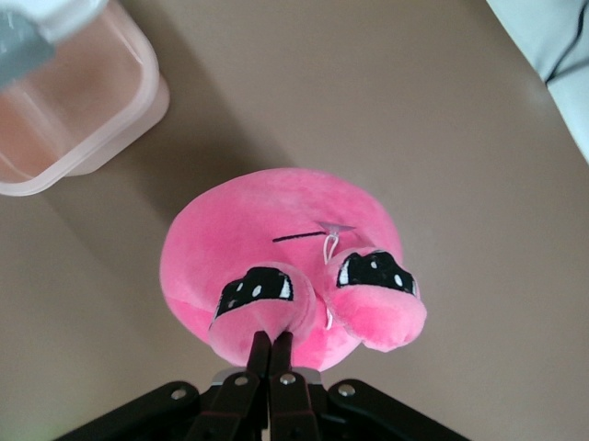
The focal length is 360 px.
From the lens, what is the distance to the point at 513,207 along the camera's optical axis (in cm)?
53.9

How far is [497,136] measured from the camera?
0.526 metres

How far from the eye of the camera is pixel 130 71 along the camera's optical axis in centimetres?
49.5

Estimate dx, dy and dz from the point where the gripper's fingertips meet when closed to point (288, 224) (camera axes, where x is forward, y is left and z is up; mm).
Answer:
(56, -6, 58)

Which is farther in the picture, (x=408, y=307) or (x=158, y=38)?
(x=158, y=38)

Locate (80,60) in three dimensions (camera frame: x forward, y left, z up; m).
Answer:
(0.493, 0.302, 0.227)

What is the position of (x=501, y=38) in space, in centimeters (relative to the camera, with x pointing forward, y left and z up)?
(51.0, -29.5, 26.6)

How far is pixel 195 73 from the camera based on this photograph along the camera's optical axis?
502 mm

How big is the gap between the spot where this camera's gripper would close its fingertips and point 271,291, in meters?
0.028

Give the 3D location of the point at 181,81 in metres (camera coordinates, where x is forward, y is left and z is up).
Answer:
(0.503, 0.163, 0.200)

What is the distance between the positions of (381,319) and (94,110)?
51.1 cm

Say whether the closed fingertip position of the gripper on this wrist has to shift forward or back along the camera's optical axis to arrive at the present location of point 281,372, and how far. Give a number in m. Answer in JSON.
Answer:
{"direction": "back", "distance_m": 0.042}

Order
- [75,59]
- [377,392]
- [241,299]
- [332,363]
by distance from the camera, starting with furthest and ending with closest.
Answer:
[75,59]
[332,363]
[241,299]
[377,392]

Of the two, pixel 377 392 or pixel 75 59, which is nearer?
pixel 377 392

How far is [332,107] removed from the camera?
51.4 centimetres

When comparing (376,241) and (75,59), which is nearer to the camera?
(376,241)

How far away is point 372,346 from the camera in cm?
16.7

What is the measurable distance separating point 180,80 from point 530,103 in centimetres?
51.1

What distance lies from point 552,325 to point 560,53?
0.416 meters

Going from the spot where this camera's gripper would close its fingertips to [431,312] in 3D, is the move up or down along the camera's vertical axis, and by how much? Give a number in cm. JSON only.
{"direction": "down", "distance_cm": 8.3}

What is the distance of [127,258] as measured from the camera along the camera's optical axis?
1.738ft

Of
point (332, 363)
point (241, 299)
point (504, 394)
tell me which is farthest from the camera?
point (504, 394)

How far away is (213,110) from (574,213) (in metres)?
0.567

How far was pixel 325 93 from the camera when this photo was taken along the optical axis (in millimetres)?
512

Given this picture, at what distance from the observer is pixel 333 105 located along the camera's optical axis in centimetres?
51.4

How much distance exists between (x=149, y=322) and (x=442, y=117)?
0.537 m

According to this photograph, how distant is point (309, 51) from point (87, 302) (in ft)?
1.627
